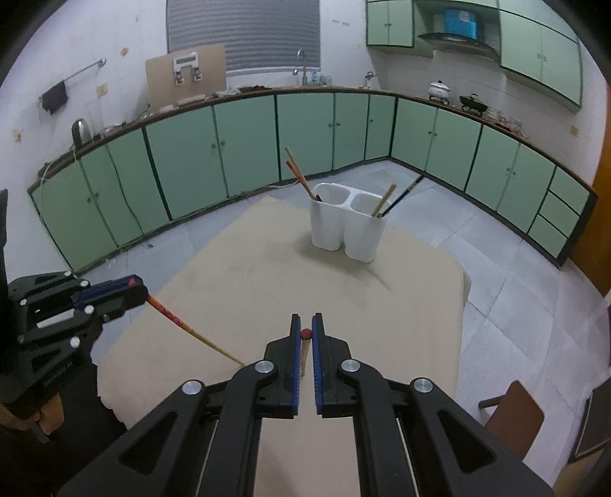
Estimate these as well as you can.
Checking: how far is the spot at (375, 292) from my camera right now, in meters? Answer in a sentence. The depth at the spot at (375, 292) is 0.42 metres.
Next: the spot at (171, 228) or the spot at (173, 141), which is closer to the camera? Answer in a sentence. Between the spot at (171, 228) and the spot at (173, 141), the one closer to the camera is the spot at (173, 141).
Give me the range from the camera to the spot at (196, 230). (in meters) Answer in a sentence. The spot at (196, 230) lies at roughly 1.40 metres from the camera.
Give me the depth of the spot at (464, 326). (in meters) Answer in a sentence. From the look of it, the spot at (464, 326) is 0.88 metres from the camera.
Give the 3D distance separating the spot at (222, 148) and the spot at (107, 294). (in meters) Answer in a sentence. The Euclidean distance from the spot at (222, 148) to the spot at (107, 294) measures 1.47 metres.
